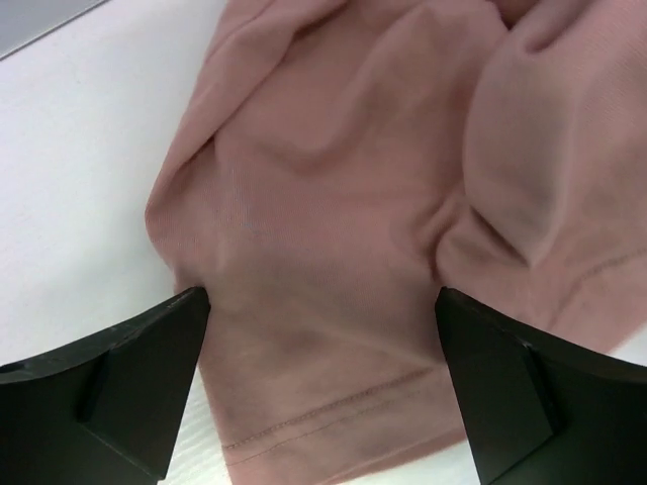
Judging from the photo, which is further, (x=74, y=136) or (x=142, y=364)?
(x=74, y=136)

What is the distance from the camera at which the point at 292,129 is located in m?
0.140

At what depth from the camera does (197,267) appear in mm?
139

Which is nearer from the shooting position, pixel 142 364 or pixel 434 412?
pixel 142 364

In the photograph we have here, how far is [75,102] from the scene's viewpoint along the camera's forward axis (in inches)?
6.12

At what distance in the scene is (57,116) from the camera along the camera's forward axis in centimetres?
15.5

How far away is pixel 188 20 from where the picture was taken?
0.157m

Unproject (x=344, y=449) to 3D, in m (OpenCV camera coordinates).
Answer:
(0.009, 0.077, 0.145)

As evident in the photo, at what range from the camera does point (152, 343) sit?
4.02 inches

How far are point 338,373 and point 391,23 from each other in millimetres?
128

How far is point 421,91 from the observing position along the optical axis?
0.143 metres

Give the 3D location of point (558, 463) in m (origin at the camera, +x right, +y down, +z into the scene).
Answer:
(0.044, 0.041, 0.072)

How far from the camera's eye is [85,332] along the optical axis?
15.5cm

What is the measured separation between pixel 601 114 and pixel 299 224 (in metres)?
0.104

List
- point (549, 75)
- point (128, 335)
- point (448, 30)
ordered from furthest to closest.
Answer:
point (448, 30)
point (549, 75)
point (128, 335)

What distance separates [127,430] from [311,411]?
7.2 cm

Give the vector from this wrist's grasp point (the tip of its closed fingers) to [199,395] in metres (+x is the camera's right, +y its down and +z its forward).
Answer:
(-0.047, 0.039, 0.004)

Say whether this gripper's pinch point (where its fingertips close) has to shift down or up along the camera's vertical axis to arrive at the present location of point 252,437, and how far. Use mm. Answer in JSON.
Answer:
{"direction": "down", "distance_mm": 51}

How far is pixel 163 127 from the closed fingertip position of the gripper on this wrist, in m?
0.090

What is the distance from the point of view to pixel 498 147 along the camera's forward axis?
129 millimetres

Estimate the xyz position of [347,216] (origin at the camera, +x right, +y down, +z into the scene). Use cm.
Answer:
(1.0, -0.8, 14.0)

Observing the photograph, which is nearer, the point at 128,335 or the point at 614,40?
the point at 128,335

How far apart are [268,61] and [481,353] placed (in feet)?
0.380

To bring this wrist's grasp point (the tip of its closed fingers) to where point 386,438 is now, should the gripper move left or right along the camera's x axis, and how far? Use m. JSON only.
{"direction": "right", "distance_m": 0.024}

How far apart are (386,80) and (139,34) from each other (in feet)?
0.328

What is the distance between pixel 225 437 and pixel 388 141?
124mm

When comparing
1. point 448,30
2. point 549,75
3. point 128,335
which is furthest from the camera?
point 448,30
